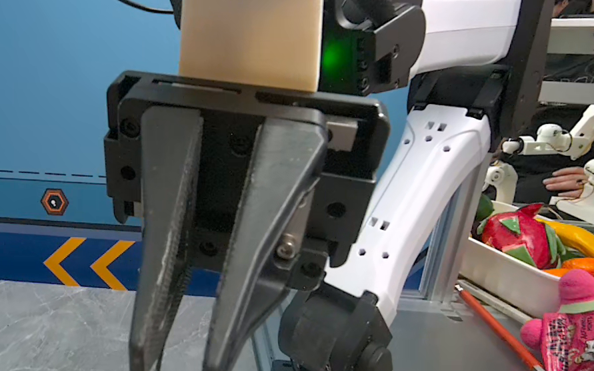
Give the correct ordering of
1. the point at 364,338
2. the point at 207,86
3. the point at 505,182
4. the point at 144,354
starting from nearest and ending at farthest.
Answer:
the point at 144,354
the point at 207,86
the point at 364,338
the point at 505,182

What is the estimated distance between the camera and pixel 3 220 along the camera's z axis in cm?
63.7

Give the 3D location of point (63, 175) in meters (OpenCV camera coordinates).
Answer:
(-0.367, -0.018, 0.645)

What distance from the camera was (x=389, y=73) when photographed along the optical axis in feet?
0.925

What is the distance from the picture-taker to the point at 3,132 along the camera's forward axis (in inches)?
23.89

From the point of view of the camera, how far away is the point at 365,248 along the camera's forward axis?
0.424m

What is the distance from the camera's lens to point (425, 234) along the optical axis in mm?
457

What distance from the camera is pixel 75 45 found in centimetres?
60.6

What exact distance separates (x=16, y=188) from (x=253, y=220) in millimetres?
662

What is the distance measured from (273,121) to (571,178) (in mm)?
1261

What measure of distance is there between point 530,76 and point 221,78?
0.371 metres

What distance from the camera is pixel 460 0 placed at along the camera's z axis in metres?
0.386

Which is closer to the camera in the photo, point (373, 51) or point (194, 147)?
point (194, 147)

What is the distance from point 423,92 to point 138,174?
0.368 meters

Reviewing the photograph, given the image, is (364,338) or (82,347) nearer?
(364,338)

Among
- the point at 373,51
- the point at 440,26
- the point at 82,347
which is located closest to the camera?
the point at 373,51

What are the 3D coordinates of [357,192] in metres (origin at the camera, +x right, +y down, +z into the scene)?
(0.020, 0.003, 0.185)

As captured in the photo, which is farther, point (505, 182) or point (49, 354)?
point (505, 182)

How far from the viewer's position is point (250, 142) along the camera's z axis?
0.525ft

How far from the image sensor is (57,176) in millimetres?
643

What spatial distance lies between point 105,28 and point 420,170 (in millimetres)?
452

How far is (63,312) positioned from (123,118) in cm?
50.6

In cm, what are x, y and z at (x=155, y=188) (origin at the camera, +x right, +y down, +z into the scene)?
(-4.3, 0.1, 13.1)
